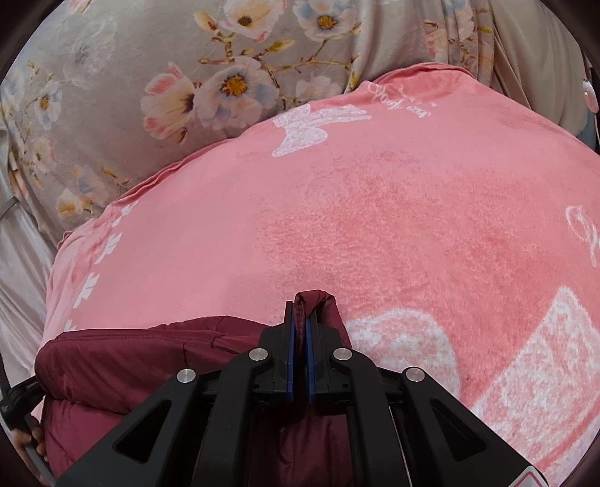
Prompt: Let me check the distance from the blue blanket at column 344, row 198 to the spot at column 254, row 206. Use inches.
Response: no blue blanket in view

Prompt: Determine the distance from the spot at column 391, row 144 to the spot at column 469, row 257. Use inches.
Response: 8.4

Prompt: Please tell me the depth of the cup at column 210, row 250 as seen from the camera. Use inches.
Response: not visible

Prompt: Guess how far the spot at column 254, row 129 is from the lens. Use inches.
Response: 22.0

